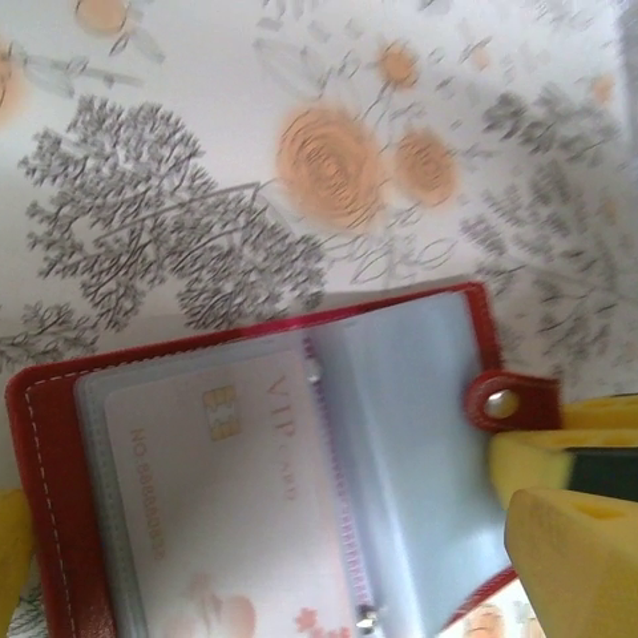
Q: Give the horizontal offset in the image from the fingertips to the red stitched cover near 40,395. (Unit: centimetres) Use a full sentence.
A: The lateral shift required before the jaws line up with the red stitched cover near 40,395 is 5.1 centimetres left.
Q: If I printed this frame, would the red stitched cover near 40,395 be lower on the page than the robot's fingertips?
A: No.
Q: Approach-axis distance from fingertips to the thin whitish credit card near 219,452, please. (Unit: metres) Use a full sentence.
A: The fingertips would draw level with the thin whitish credit card near 219,452 after a forward move of 0.025 metres.
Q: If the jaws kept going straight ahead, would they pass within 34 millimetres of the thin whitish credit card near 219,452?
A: yes
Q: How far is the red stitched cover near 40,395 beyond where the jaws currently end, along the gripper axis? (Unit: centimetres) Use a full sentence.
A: The red stitched cover near 40,395 lies ahead of the gripper tips, along the gripper axis, by 2.0 centimetres.
